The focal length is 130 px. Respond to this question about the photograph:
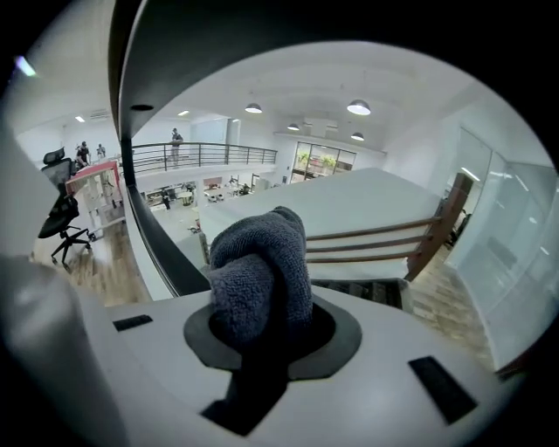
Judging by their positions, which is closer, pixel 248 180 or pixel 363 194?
pixel 363 194

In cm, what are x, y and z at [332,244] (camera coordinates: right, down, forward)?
(63.8, 27.9, 149.0)

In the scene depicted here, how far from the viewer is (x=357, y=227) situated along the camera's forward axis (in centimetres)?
130.3

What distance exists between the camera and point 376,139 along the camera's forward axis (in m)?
4.386

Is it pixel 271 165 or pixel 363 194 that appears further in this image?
pixel 271 165

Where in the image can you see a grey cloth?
[260, 272]

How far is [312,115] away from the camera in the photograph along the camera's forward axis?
4.843 metres

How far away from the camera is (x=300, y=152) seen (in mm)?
7304

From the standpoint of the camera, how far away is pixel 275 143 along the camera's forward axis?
302.91 inches

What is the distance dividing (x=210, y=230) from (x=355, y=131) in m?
6.740

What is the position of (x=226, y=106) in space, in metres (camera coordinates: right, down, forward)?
(-2.059, -4.583, 4.050)

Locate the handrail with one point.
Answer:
[200, 145]

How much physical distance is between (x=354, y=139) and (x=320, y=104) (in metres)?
2.294

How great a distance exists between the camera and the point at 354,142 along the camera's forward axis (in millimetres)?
5157

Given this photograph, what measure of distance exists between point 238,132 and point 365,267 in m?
6.847

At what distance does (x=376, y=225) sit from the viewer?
119.5 cm

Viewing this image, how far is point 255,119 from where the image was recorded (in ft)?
17.893

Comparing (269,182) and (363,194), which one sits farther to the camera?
(269,182)

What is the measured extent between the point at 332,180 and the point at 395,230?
2.717ft
